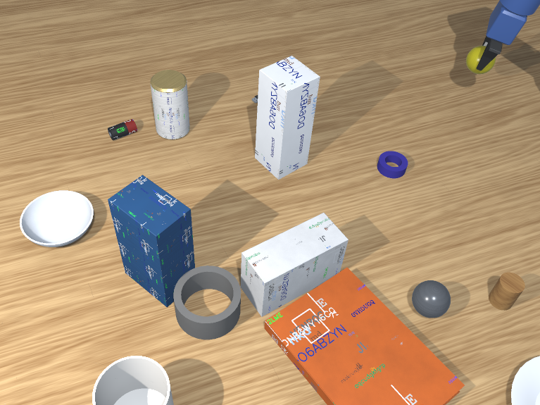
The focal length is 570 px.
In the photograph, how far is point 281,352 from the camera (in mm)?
823

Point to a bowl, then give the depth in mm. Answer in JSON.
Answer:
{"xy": [56, 218], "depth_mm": 956}

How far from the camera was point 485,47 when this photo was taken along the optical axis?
1141 millimetres

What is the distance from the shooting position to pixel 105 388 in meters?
0.71

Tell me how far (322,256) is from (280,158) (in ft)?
0.79

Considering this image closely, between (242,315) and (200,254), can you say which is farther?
(200,254)

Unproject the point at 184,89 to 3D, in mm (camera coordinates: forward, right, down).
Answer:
(1033, -155, -207)

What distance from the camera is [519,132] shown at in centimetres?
117.8

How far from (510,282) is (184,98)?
2.089ft

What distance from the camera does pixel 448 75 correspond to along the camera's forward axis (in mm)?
1297

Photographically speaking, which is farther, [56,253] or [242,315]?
[56,253]

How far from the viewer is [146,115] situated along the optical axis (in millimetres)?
1147

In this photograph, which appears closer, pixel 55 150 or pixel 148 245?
pixel 148 245

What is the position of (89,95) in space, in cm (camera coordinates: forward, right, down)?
(117.9, -37.6, -22.3)

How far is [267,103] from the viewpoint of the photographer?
958 millimetres

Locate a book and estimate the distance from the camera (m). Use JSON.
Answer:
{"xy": [360, 351], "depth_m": 0.806}

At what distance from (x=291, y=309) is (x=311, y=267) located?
0.230 ft

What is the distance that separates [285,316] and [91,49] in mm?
807

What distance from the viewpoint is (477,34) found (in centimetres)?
141.6

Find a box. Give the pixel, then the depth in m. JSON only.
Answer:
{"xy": [153, 237], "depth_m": 0.735}
